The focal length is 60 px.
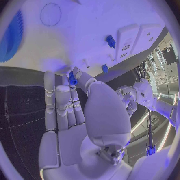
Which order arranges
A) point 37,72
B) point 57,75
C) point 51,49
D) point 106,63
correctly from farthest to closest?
point 106,63, point 57,75, point 37,72, point 51,49

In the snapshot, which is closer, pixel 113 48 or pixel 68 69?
pixel 113 48

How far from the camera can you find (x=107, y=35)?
8.2 cm

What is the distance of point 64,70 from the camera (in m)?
0.132

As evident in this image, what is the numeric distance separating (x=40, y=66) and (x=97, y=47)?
4.83 inches

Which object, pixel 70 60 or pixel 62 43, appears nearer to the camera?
pixel 62 43

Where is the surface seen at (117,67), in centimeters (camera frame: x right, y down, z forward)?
(16.8, -10.5, 29.4)

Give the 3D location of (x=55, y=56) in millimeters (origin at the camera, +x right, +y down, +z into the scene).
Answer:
(-62, -50, 81)

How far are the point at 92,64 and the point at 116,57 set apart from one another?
8.8 cm

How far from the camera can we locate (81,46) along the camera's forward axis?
9.0cm

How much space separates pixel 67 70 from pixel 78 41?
0.078 metres

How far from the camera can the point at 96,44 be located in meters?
0.097

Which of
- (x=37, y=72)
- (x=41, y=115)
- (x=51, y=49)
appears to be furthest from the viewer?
(x=41, y=115)

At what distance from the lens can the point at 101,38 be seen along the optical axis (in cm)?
8.6

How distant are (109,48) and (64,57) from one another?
108 mm

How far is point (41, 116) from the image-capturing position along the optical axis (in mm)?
422

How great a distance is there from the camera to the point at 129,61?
244 millimetres

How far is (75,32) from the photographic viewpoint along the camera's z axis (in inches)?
2.39

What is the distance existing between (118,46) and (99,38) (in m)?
0.061

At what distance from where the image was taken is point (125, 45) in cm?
11.0

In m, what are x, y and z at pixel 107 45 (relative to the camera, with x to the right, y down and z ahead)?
(0.041, -0.083, 0.108)

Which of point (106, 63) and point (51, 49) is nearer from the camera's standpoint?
point (51, 49)

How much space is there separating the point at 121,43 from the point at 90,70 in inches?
4.97
